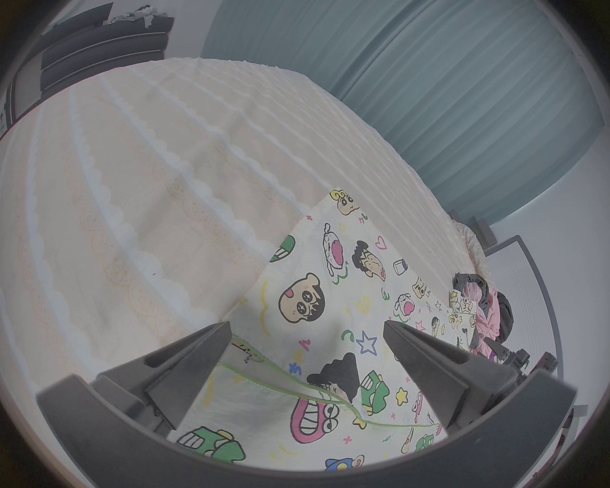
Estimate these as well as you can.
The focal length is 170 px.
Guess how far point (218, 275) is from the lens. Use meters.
0.118
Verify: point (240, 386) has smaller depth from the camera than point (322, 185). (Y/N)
Y
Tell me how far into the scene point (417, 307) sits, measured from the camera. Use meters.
0.229
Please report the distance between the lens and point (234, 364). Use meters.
0.091
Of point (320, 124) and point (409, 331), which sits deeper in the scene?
point (320, 124)
